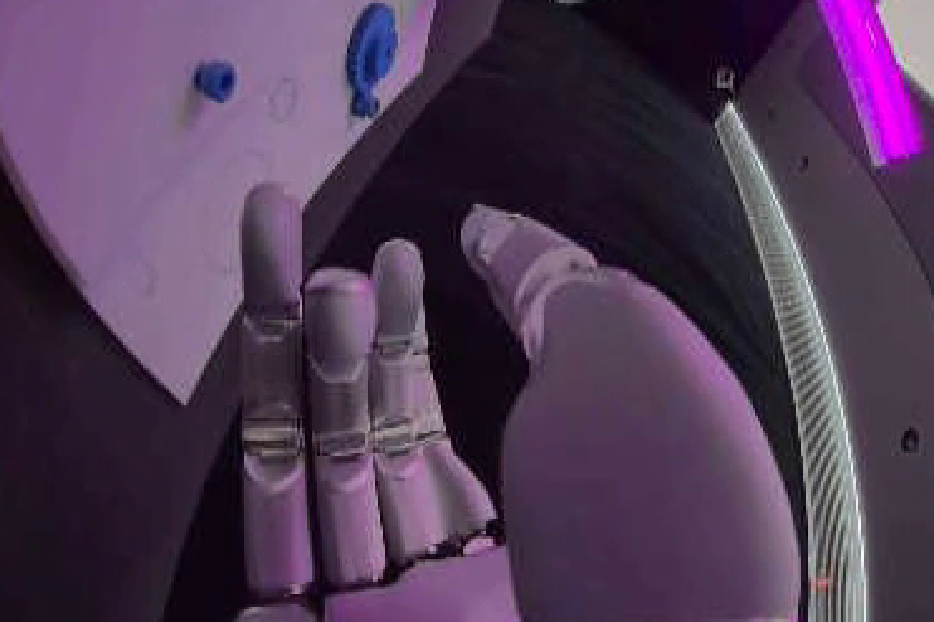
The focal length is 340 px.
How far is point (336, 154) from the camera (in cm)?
26.5
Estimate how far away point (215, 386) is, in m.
0.21
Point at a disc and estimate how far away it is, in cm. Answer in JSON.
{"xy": [371, 39], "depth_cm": 20.9}
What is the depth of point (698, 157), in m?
1.72
